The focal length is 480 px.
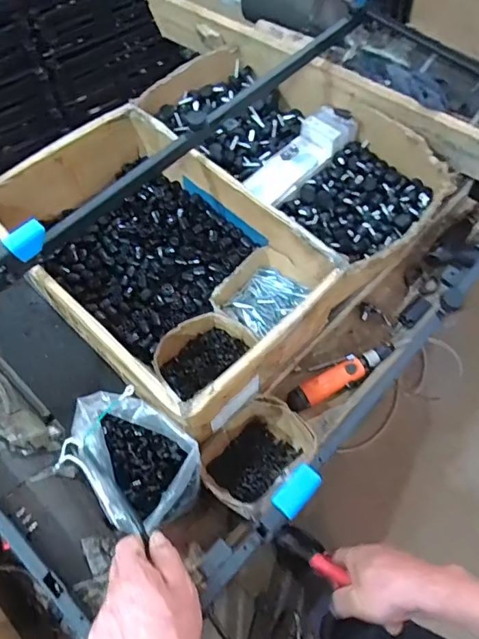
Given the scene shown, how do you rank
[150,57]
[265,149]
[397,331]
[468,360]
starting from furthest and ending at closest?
[150,57] > [468,360] > [265,149] > [397,331]

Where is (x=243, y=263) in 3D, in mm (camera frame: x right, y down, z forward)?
(8, -99, 841)

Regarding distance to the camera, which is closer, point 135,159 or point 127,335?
point 127,335

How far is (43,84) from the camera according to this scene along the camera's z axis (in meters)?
1.390

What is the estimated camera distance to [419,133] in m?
0.934

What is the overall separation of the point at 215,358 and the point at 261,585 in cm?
75.6

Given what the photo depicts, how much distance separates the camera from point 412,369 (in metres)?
1.483

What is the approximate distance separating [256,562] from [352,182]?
3.157 ft

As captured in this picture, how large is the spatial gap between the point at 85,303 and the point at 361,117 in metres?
0.657

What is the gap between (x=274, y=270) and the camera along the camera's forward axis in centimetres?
87.4

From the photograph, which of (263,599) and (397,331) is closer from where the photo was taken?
(397,331)

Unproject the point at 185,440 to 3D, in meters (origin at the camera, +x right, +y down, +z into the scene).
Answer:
(-0.071, 0.158, 0.627)

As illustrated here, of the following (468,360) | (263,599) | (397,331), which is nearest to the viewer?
(397,331)

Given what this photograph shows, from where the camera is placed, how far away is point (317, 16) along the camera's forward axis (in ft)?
3.535

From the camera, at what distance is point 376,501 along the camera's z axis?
5.134 ft

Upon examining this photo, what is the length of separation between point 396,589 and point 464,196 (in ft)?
2.899

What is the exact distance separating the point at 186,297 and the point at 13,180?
0.350 metres

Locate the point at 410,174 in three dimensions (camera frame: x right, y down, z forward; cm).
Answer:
(34.1, -28.8, 95.3)

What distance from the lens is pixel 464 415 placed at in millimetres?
1490

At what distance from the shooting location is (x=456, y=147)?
908mm

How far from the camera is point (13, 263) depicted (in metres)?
0.642

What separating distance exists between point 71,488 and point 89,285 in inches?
15.27

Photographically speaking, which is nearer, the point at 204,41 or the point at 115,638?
the point at 115,638
